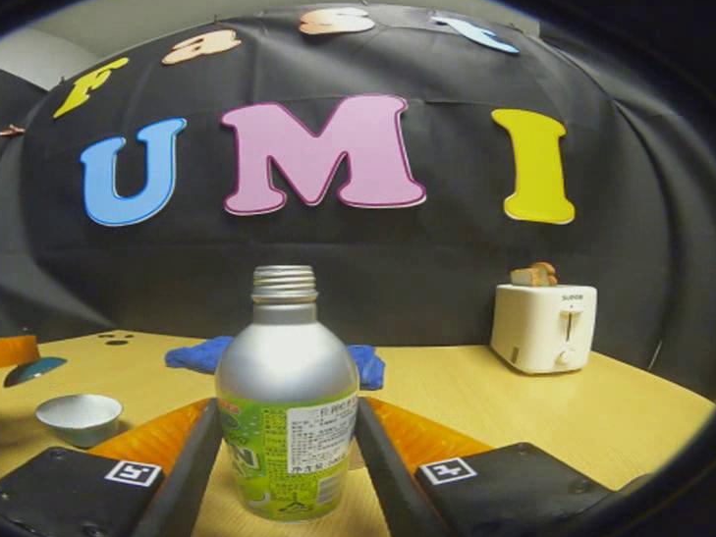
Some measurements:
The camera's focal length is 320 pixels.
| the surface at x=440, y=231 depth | 57.1 centimetres |
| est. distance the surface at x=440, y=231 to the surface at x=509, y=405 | 36.3 centimetres |
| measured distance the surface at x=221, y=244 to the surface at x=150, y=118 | 38.4 centimetres |
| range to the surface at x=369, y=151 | 54.3 centimetres |
